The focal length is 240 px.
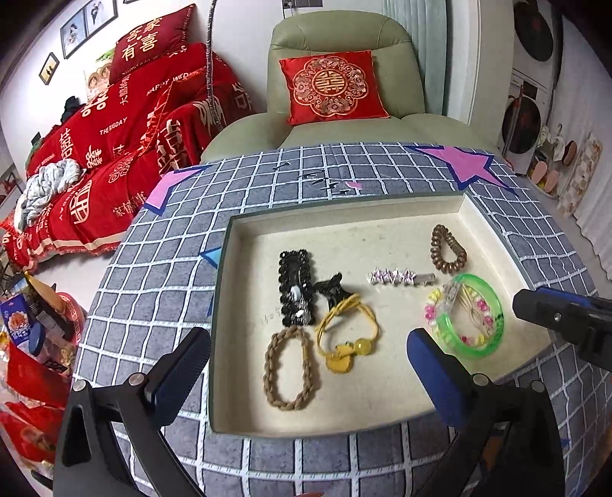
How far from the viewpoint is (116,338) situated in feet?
0.62

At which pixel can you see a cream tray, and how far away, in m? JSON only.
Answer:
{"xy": [344, 225], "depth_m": 0.260}

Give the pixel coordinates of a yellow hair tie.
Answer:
[346,332]

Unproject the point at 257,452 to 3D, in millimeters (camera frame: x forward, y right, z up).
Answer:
(128, -37, -140)

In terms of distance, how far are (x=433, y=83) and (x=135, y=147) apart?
165.6cm

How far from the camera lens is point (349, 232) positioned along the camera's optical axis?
25.3 cm

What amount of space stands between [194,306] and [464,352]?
24.7 cm

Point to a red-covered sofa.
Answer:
(114, 133)

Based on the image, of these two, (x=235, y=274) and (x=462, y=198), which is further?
(x=462, y=198)

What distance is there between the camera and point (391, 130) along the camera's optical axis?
0.69m

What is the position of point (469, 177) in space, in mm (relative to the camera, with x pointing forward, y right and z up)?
(324, 280, 147)

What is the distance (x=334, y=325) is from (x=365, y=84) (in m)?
0.98

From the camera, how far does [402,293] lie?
0.654 feet

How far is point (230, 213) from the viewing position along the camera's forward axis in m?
0.30

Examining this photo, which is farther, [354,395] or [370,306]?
[370,306]

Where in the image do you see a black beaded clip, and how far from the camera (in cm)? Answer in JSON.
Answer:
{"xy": [295, 286], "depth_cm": 19.9}

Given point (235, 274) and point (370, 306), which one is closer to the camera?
point (370, 306)

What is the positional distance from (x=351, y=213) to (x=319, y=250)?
5.7 centimetres

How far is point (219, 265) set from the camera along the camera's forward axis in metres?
0.20

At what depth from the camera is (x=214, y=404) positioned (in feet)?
0.41

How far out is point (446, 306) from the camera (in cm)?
16.3

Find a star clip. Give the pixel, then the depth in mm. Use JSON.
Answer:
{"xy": [397, 276], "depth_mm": 208}

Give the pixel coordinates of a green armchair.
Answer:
(344,38)
